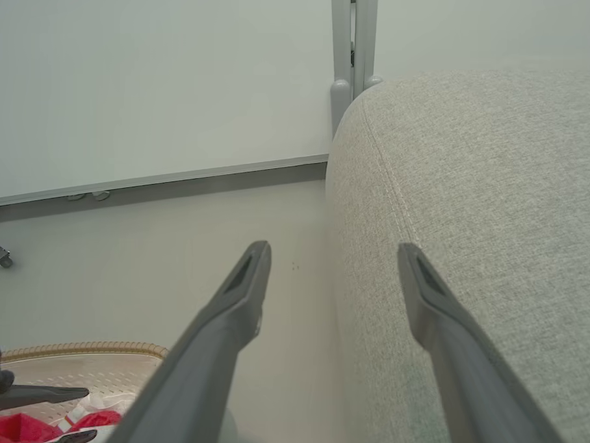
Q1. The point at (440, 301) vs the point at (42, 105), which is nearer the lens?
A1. the point at (440, 301)

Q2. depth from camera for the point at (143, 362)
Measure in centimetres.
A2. 36.0 centimeters

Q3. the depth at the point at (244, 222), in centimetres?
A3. 69.4 centimeters

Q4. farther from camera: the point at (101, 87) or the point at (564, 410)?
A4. the point at (101, 87)

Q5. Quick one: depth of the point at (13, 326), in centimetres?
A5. 57.8 centimeters

